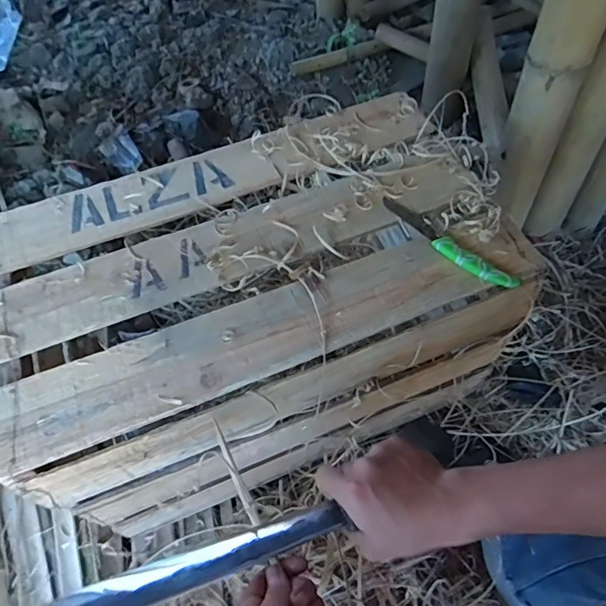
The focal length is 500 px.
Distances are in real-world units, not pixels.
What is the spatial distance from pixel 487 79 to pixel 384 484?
41.62 inches

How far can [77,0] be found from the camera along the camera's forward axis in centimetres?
157.7

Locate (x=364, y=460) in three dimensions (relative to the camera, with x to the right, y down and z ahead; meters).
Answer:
(0.051, 0.130, 0.404)

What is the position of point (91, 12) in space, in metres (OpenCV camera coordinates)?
(-0.635, -0.870, 1.539)

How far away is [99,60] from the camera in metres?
1.39

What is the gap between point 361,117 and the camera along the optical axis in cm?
68.5

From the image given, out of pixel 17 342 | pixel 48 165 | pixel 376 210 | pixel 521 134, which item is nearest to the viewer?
pixel 17 342

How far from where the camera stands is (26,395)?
1.599 ft

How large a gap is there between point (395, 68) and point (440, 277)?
999 millimetres

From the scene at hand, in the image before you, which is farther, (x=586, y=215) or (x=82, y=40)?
(x=82, y=40)

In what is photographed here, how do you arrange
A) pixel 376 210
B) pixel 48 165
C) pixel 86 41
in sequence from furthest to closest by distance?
pixel 86 41 > pixel 48 165 > pixel 376 210

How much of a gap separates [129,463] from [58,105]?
1.15 m

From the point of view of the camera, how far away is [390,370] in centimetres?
56.3

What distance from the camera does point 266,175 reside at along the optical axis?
641mm

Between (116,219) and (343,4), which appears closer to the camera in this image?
(116,219)

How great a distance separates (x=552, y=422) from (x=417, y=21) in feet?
3.92

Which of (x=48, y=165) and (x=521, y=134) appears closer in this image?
(x=521, y=134)

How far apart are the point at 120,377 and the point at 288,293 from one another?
0.630 feet

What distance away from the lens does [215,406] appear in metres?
0.49

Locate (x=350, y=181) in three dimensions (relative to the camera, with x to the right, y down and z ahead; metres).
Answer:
(0.058, -0.146, 0.613)

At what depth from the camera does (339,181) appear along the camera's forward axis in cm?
61.4

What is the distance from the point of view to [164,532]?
2.457 feet

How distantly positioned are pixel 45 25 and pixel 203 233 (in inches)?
52.01
